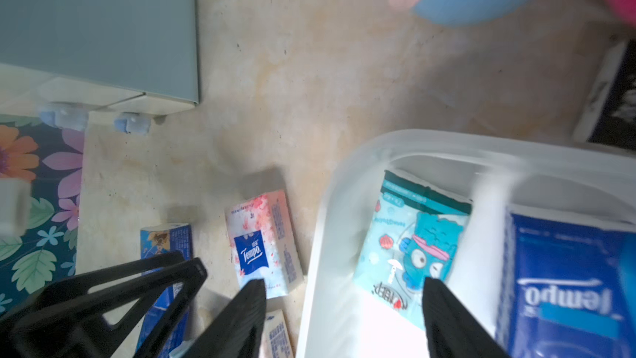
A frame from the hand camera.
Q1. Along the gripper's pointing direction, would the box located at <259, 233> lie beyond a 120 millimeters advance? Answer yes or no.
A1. No

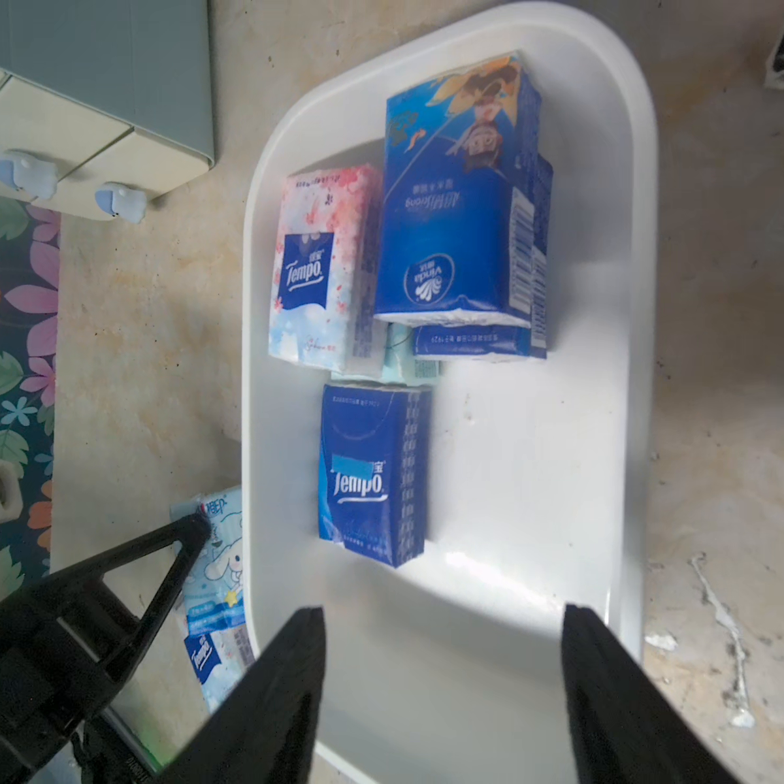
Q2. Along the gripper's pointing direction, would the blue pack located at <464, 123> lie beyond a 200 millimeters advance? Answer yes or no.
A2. No

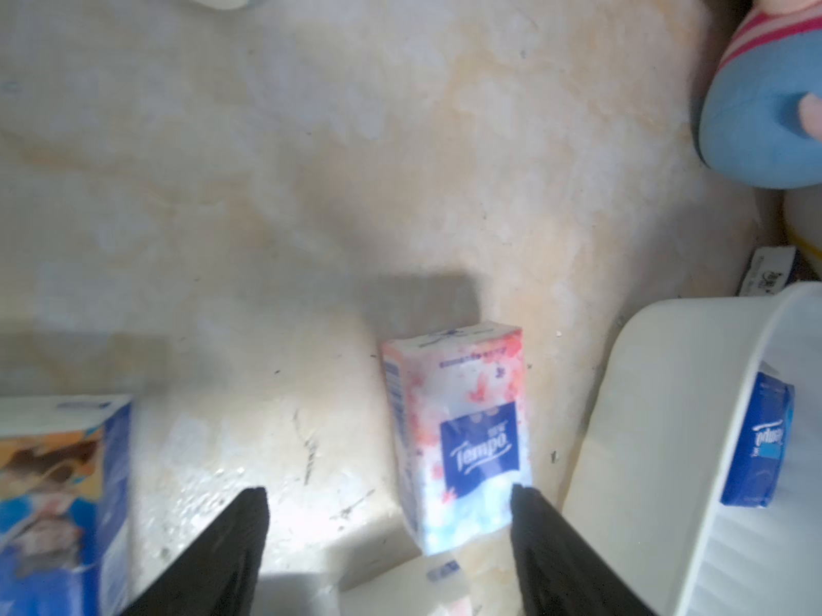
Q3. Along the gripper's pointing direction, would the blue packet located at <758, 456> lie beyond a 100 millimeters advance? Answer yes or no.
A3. No

